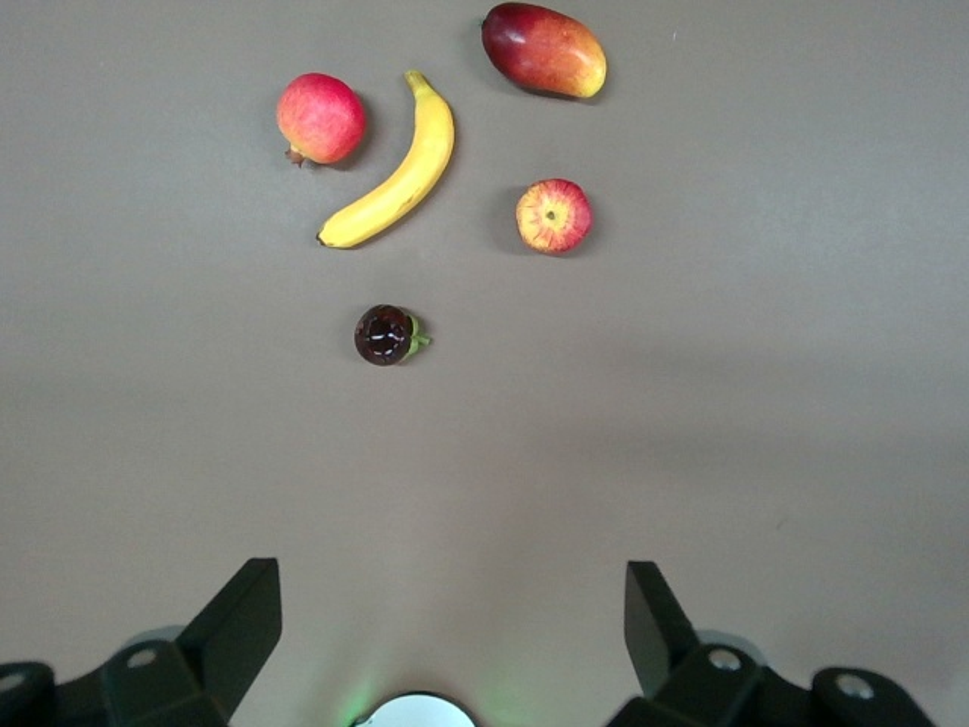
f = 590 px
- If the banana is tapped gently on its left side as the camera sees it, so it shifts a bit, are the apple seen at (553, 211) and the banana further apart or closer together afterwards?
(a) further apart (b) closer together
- (b)
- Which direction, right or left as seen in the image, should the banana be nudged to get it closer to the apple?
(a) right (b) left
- (a)
